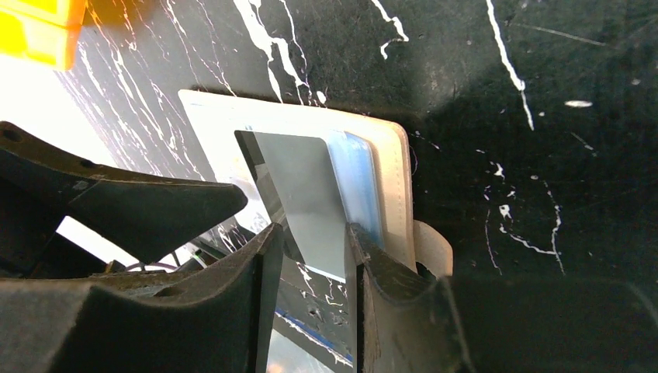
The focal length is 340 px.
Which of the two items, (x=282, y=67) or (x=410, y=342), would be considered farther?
(x=282, y=67)

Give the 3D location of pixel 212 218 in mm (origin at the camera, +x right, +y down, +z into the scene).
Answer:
(-67, 16, 193)

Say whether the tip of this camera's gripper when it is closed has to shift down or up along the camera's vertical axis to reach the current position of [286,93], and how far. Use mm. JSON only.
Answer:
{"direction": "up", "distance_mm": 57}

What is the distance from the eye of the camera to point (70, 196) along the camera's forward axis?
165 millimetres

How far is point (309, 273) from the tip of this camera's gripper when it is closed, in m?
0.091

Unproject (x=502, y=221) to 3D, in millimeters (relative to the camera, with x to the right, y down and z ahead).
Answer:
(52, 9, 100)

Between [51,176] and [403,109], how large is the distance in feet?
0.544

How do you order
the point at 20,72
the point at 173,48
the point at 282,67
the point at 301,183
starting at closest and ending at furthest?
the point at 282,67 → the point at 301,183 → the point at 173,48 → the point at 20,72

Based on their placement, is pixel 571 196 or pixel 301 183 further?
pixel 301 183

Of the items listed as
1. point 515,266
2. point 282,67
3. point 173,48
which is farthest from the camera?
point 173,48

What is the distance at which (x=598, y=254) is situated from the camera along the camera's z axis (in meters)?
0.085

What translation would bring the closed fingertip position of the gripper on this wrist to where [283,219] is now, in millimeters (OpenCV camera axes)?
(-17, -1, 35)

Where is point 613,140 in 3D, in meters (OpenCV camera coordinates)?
(0.060, -0.010, 0.070)

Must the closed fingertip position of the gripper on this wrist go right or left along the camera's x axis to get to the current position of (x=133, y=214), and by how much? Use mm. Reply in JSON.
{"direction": "left", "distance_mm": 97}

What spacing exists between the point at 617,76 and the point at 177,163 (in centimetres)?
31.5

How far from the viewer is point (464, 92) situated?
86 mm

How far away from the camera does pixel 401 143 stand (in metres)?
0.103

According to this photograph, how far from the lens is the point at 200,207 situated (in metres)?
0.187

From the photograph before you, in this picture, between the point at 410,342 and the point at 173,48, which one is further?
the point at 173,48

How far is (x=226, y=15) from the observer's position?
0.137m

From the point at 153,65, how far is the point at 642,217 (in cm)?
25.3

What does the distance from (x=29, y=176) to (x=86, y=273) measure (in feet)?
0.190

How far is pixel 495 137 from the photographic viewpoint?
87mm

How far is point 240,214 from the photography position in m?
0.239

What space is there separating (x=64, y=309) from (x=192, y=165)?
0.267 meters

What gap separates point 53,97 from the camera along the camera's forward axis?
0.544 m

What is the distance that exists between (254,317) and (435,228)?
68 mm
